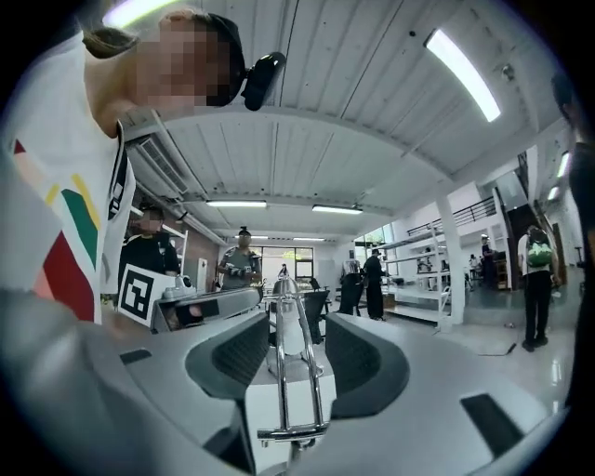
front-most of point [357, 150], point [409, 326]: Point [357, 150].
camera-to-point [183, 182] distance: 2.07m.
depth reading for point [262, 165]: 2.23m.
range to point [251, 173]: 2.40m.
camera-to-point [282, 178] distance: 2.59m.
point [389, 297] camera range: 3.31m.
